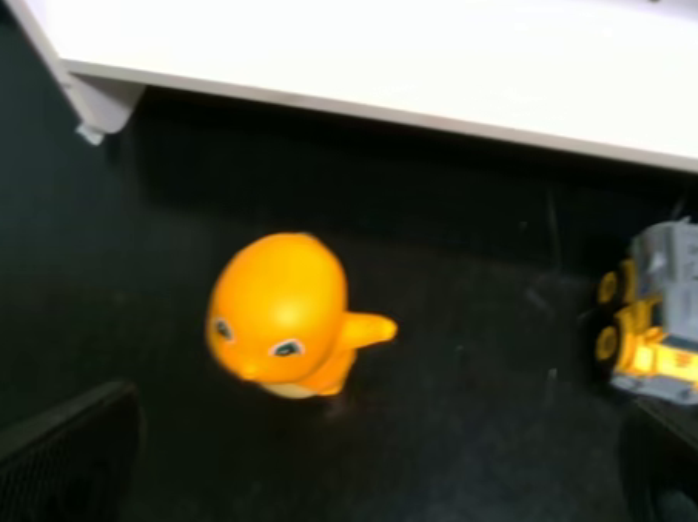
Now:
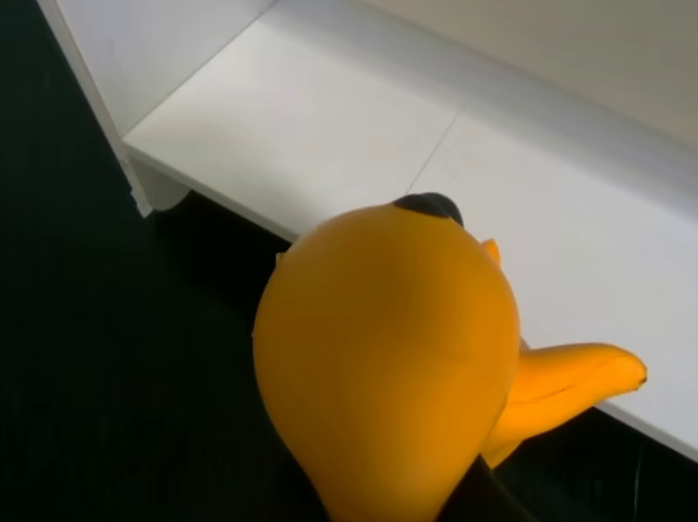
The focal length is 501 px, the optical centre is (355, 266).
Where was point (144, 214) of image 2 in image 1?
[95, 143]
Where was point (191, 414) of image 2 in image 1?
[186, 264]
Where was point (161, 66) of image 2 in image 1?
out of view
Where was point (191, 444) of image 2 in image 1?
[194, 283]
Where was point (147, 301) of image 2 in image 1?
[118, 199]
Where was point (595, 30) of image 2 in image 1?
out of view
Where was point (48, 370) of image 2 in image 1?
[54, 271]
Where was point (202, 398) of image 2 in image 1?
[191, 250]
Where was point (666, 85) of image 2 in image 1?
out of view
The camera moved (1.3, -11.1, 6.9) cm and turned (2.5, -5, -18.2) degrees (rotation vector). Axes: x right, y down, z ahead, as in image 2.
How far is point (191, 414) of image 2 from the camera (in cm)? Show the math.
Match in image 1: (186, 264)
Lens distortion: small
Corrected for the turn = (186, 264) rotated by (-2.5, 5, 18.2) degrees = (238, 241)
Disparity in y = 241 − 414 = -173 px
Pixels from centre = 241 − 266 = -25 px
Depth = (focal length × move down − pixels from centre × move ahead) / disparity = (501 × (-11.1) − (-25) × 6.9) / (-173) = (-5561.1 − (-172.5)) / (-173) = -5388.6 / (-173) = 31.1 cm
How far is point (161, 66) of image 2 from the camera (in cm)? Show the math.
Match in image 1: out of view, so can't triangulate
Depth ≈ 29.3 cm
